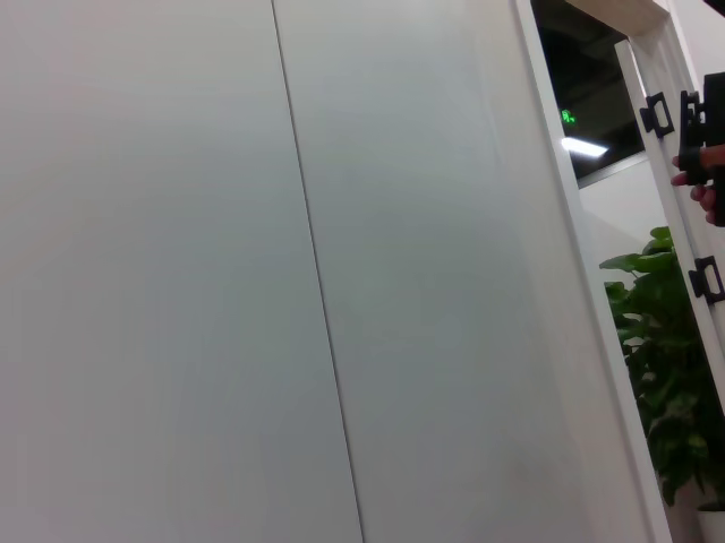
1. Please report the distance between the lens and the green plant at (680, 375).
Approx. 123 inches
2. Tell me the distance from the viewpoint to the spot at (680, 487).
Approx. 132 inches
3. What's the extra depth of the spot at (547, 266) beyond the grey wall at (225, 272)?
Approx. 18 inches
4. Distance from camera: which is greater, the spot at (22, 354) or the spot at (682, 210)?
The spot at (682, 210)
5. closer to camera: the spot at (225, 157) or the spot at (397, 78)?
The spot at (225, 157)
